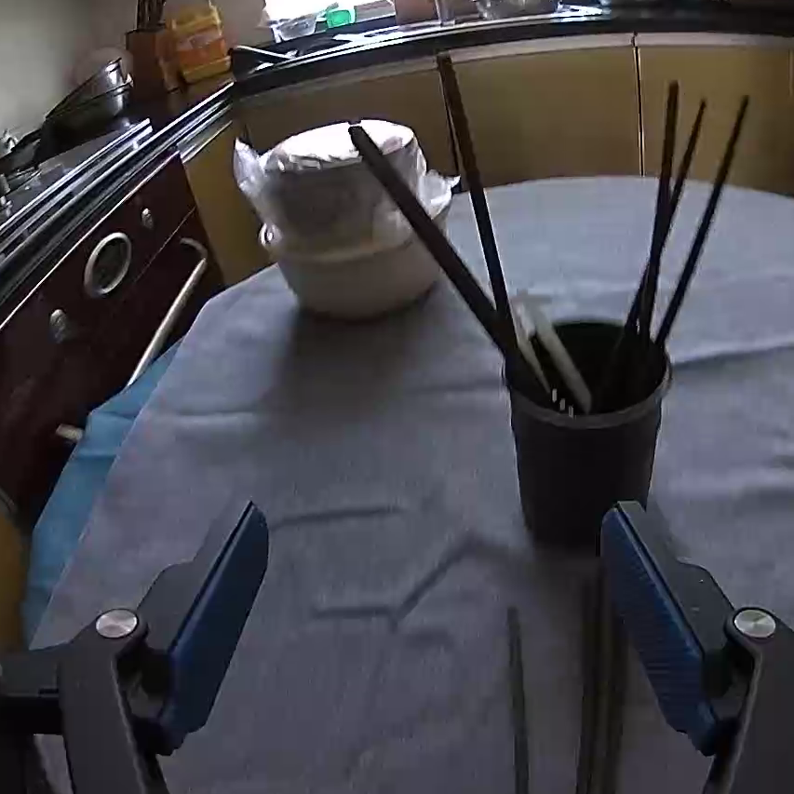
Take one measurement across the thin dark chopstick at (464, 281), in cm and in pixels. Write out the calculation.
Actual size ≈ 15.2 cm
Endpoints: (360, 125), (541, 396)
Apparent size = √((541 - 360)² + (396 - 125)²) = 326 px
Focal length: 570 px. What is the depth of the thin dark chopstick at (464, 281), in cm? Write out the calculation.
Distance from the camera = focal length × actual size / apparent size = 570 × 15.2 / 326 = 26.6 cm
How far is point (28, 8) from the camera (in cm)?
100.6
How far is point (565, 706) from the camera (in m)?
0.23
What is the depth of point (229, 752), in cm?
22.7
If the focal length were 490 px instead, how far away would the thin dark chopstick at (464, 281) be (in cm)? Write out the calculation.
Distance from the camera = focal length × actual size / apparent size = 490 × 15.2 / 326 = 22.8 cm
